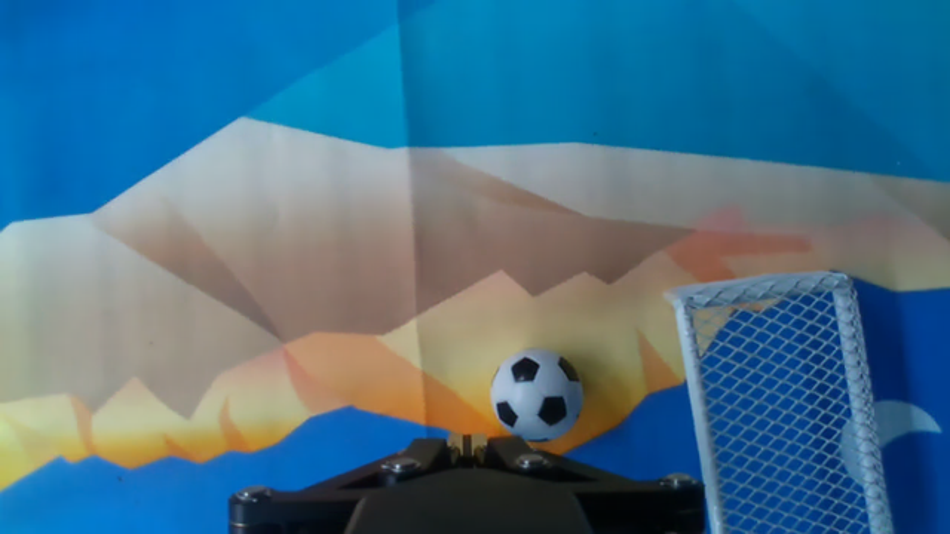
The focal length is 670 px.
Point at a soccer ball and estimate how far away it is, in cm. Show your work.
Location: (536, 383)
Edges: (492, 395), (582, 395)
Span in the image = 582 − 492 = 90 px
Physical span ≈ 3.3 cm
Distance from the camera = focal length × physical span / span in the image = 670 × 3.3 / 90 = 24.6 cm
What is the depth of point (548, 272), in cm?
27.1
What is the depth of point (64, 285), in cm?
31.5
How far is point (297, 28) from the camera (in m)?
0.295
